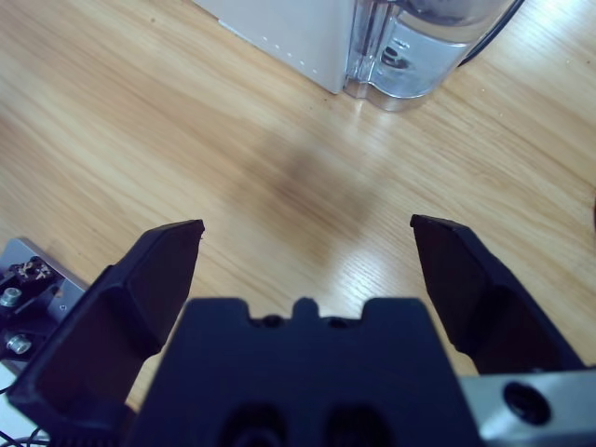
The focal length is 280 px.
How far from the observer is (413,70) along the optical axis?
0.175 metres

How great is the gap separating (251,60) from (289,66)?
0.111ft

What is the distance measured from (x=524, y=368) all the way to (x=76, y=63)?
384mm

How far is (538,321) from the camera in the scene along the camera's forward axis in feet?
0.205

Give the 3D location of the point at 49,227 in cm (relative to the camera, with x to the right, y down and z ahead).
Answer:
(-24.6, -0.8, 26.2)

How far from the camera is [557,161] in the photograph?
22.5 centimetres

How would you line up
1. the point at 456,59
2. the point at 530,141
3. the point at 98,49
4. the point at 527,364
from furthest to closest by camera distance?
the point at 98,49, the point at 530,141, the point at 456,59, the point at 527,364

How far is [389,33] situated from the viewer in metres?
0.149

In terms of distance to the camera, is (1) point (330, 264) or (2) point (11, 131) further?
(2) point (11, 131)

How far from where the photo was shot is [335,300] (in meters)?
0.242

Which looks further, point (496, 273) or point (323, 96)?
point (323, 96)

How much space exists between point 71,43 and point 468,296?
1.253 ft

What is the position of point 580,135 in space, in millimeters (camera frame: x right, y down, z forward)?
(229, -84, 223)

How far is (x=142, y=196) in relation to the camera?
254 mm

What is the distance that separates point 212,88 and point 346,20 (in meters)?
0.142

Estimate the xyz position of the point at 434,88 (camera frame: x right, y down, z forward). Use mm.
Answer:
(95, -109, 203)

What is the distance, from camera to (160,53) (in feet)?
0.815

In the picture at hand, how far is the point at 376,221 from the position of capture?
0.238m

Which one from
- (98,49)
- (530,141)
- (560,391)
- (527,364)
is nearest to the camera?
(560,391)

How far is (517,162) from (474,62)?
90 mm

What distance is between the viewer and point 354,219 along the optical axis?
0.240 metres

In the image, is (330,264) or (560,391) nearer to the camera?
(560,391)

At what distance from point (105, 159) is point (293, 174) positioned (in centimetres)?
17.7
